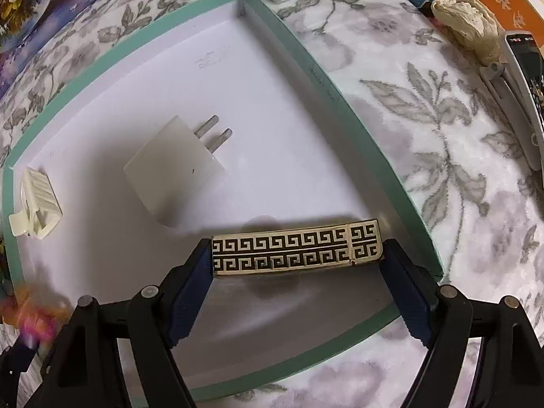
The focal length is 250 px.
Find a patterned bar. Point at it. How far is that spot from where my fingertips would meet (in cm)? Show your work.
Where the fingertips would meet: at (298, 244), depth ~ 12.9 cm
Patterned bar: at (295, 248), depth ~ 10.9 cm
Forward = object depth - fingertip depth = 10.9 - 12.9 = -2.0 cm
Right of the fingertips ~ -0.1 cm
Down from the fingertips ~ -0.4 cm
Distance = sqrt(forward**2 + right**2 + down**2) = sqrt((-2.0)**2 + (-0.1)**2 + (-0.4)**2) = 2.0 cm
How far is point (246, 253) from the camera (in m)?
0.108
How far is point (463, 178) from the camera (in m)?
0.135
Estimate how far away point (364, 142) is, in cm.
11.5
